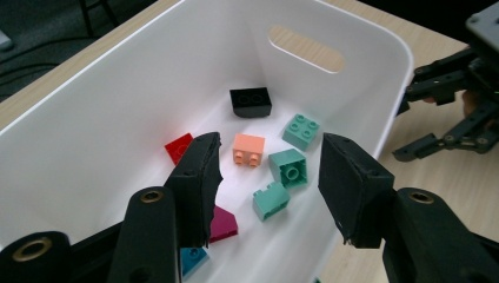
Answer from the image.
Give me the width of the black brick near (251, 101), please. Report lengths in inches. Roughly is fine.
2 in or so.
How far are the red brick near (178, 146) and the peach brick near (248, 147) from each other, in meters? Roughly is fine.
About 0.08 m apart.
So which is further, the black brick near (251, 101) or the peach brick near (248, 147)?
Farther: the black brick
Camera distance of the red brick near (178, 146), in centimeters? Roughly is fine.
Somewhere near 28 cm.
